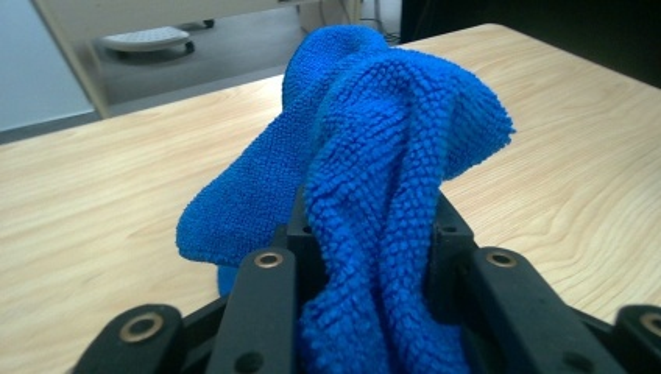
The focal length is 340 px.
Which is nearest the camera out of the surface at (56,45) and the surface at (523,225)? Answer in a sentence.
The surface at (523,225) is closest.
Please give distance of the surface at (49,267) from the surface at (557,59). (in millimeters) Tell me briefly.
roughly 656 mm
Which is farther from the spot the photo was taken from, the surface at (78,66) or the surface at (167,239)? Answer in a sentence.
That would be the surface at (78,66).
